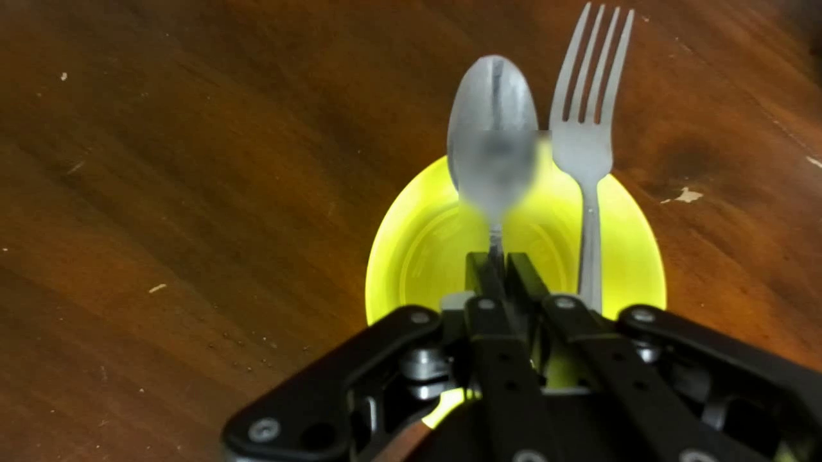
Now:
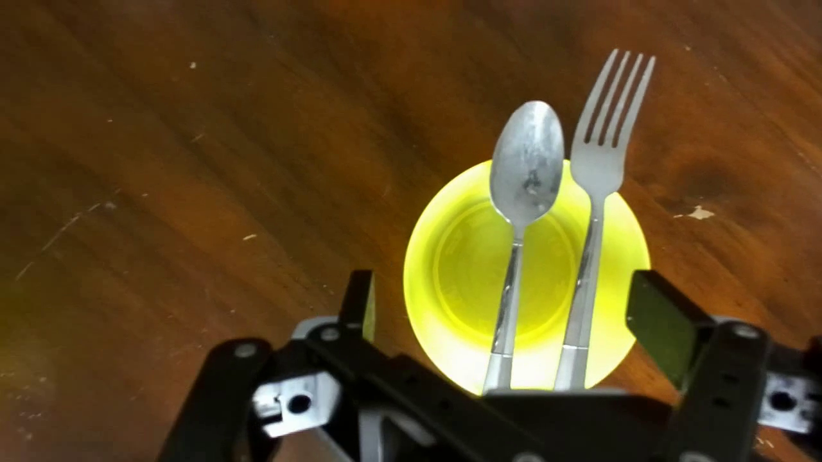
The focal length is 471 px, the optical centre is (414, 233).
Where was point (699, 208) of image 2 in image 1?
[685, 190]
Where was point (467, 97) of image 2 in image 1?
[415, 89]
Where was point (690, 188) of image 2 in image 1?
[673, 170]
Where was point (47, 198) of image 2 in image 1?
out of view
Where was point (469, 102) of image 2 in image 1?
[418, 95]
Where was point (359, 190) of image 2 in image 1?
[296, 212]
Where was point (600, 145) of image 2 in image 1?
[581, 122]
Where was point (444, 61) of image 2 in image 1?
[382, 51]
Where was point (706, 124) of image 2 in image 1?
[677, 99]
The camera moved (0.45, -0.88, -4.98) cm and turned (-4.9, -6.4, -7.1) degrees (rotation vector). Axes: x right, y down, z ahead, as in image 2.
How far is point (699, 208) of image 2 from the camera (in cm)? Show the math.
In image 1: (685, 190)
Lens distortion: small
With the camera's turn undone = (685, 190) rotated by (4.9, 6.4, 7.1) degrees = (769, 185)
Shift in x = 769 - 699 = 70 px
Pixels from centre = 769 - 414 = 355 px
Depth = (focal length * move right - pixels from centre * move ahead) / shift = (471 * 0.45 - 355 * (-4.98)) / 70 = (211.95 - (-1767.9)) / 70 = 1979.85 / 70 = 28.3 cm
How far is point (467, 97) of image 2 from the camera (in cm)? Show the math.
In image 1: (415, 89)
Lens distortion: small
With the camera's turn undone = (415, 89) rotated by (4.9, 6.4, 7.1) degrees = (490, 47)
Shift in y = 47 - 97 = -50 px
Pixels from centre = 47 - 233 = -186 px
Depth = (focal length * move down - pixels from centre * move ahead) / shift = (471 * (-0.88) - (-186) * (-4.98)) / (-50) = (-414.48 - 926.28) / (-50) = -1340.76 / (-50) = 26.8 cm
